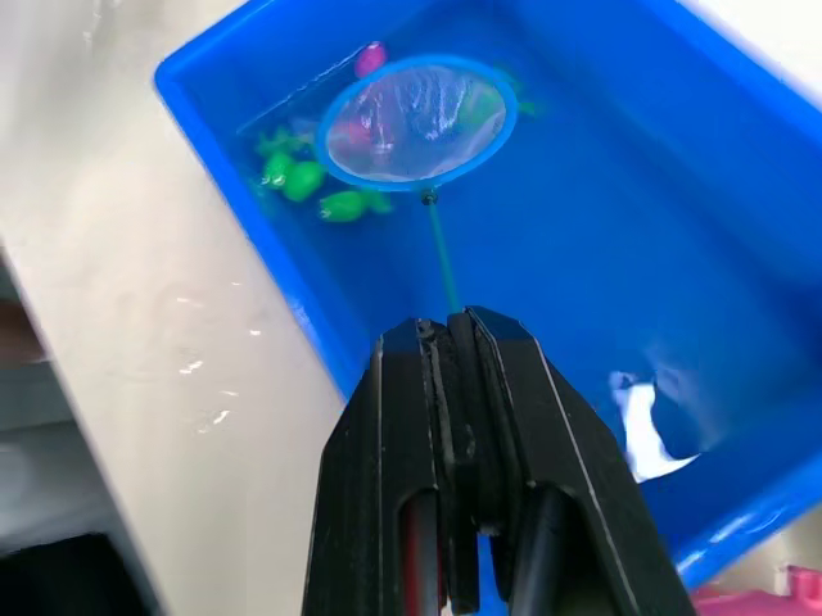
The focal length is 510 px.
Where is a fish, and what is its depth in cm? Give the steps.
Location: (298, 177)
Edge pixels: (290, 168), (313, 192)
Size in the image = sqrt((313 - 290)^2 + (192 - 168)^2) = 33 px
Actual size ≈ 1.7 cm
Distance = focal length * actual size / size in the image = 510 * 1.7 / 33 = 26.3 cm
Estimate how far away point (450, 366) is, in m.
0.075
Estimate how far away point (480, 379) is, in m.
0.072
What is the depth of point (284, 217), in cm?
25.6
